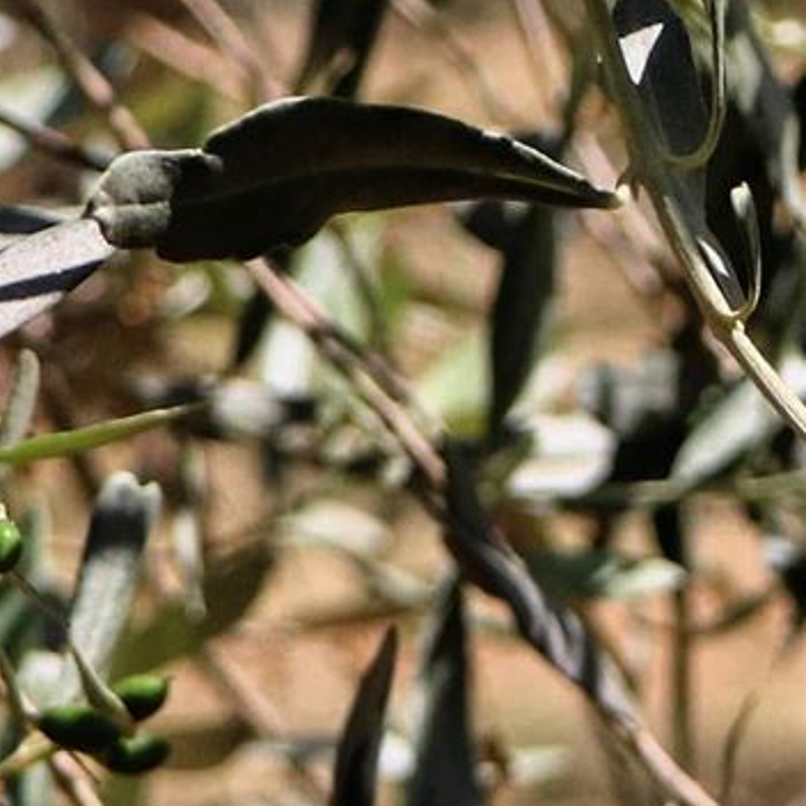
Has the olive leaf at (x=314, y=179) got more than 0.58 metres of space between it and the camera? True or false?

False.

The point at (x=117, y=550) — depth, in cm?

48.8 centimetres.

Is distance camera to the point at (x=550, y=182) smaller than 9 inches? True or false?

False.

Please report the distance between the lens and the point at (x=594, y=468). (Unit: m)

0.607 metres.

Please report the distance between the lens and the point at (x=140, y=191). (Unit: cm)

39.7 centimetres.

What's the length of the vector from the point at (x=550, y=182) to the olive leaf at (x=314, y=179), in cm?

2.6 centimetres.

